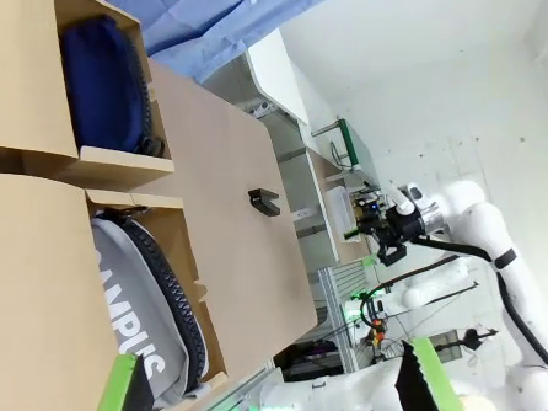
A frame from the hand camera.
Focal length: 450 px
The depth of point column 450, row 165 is 3.37 m.
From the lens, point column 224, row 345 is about 0.72 m away.
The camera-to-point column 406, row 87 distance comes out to 3.56 m.
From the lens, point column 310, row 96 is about 2.27 m away.
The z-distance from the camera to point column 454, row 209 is 0.98 m.
